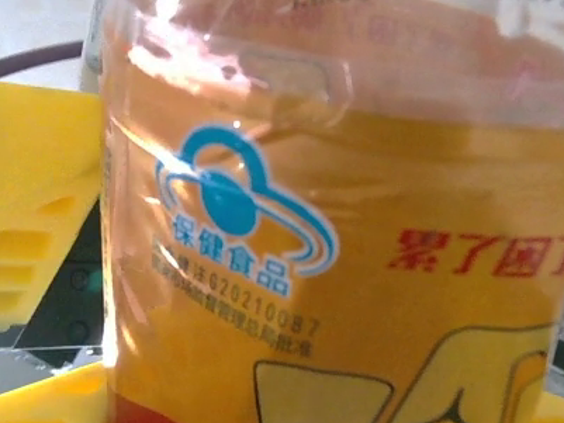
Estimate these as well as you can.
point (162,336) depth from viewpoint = 6 cm.
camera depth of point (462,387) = 6 cm.
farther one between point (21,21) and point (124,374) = Point (21,21).
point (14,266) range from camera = 11 cm.
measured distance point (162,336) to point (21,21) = 60 cm.
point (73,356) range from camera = 16 cm.
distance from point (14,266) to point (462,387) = 9 cm.
